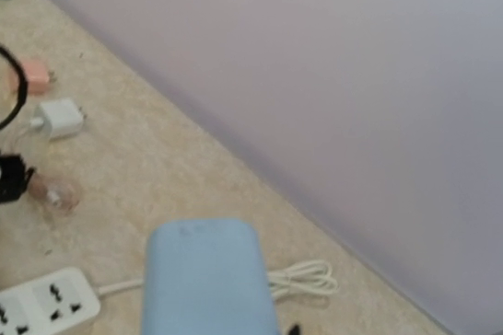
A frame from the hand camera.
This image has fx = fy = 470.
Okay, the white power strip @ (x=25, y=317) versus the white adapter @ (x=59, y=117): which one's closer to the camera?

The white power strip

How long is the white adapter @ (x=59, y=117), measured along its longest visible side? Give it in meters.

0.060 m

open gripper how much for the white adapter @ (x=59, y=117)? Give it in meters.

0.043 m

